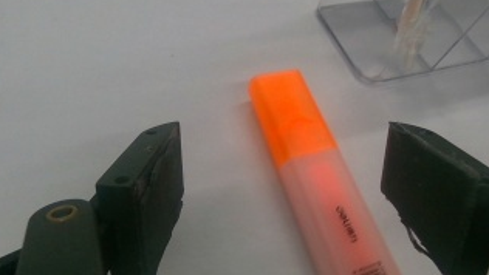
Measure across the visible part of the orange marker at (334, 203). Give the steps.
Physical size ≈ 2.4 cm
Endpoints: (297, 222), (358, 192)
Size in pixels = sqrt((358 - 297)^2 + (222 - 192)^2) = 68 px
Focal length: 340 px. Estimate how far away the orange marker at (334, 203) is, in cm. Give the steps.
Distance = focal length * physical size / size in pixels = 340 * 2.4 / 68 = 12.0 cm
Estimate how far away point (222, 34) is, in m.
0.171
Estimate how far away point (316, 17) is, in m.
0.190
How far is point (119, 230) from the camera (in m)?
0.067
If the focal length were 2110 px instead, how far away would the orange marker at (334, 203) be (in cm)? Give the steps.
Distance = focal length * physical size / size in pixels = 2110 * 2.4 / 68 = 74.5 cm
